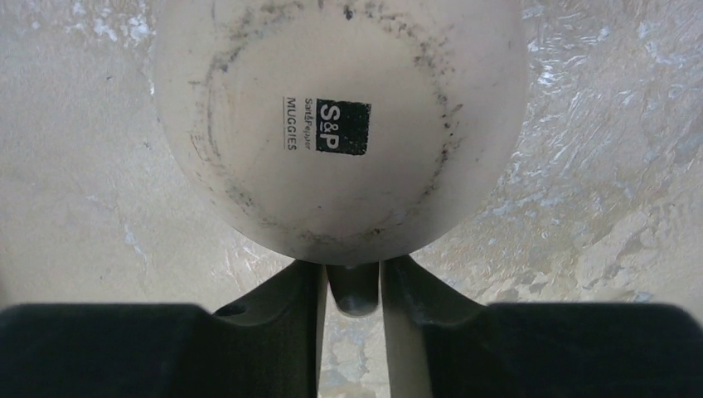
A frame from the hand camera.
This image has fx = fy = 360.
**Question:** Would the point at (148, 72) be farther from the viewpoint than the point at (235, 49)? Format: JSON
**Answer:** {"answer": true}

**Question:** Range to the point at (259, 71) (cm)? Format: JSON
**Answer:** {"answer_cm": 7.3}

**Question:** I'm wondering how far the point at (133, 101) is from the point at (259, 71). (Unit: cm) Format: JSON
**Answer:** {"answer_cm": 11.9}

**Question:** In this picture, how far from the camera is the point at (227, 247) (cm)? Format: JSON
**Answer:** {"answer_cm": 19.3}

**Question:** I want to know how far the point at (133, 101) is from the camera. (Unit: cm) Format: JSON
**Answer:** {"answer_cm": 15.9}

**Question:** The point at (443, 347): less than 7 centimetres from camera? Format: JSON
**Answer:** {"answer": true}

**Question:** What's the range from the camera to the point at (395, 198) (cm)? Format: JSON
**Answer:** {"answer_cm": 8.8}

